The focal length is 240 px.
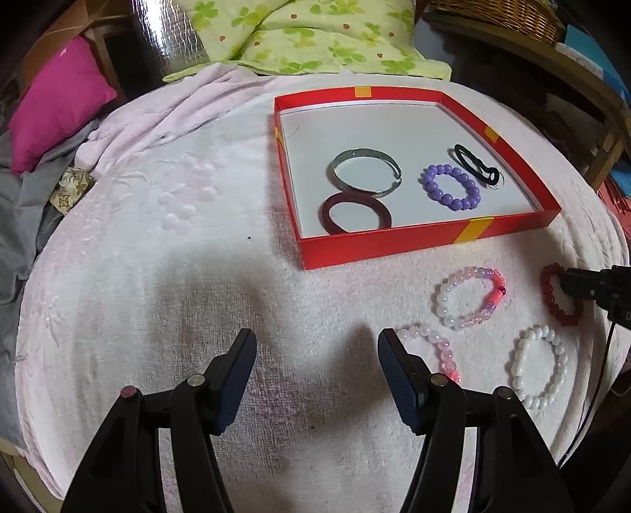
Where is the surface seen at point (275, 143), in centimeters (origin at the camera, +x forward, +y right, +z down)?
(24.9, -4.6, -14.6)

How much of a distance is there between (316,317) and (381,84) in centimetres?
48.8

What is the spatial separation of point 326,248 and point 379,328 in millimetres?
57

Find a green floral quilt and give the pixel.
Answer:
(315, 35)

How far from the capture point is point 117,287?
165mm

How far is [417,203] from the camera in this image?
180 mm

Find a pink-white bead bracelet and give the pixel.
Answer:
[469,297]

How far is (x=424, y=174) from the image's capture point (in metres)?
0.197

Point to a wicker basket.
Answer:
(504, 15)

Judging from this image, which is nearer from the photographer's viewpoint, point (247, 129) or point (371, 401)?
point (371, 401)

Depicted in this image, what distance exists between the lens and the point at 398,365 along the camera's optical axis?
0.087m

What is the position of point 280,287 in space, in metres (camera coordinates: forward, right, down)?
(0.158, -0.023, 0.011)

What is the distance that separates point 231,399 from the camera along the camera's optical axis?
0.248ft

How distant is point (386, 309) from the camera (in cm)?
14.5

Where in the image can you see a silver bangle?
(364, 173)

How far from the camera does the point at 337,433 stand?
111 mm

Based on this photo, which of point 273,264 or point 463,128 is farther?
point 463,128

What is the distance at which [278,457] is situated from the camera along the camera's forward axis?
0.105 metres

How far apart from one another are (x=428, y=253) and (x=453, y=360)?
0.077m

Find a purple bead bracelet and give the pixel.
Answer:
(452, 187)

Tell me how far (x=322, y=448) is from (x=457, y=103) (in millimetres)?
428

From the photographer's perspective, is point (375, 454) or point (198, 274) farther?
point (198, 274)

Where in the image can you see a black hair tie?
[475, 163]
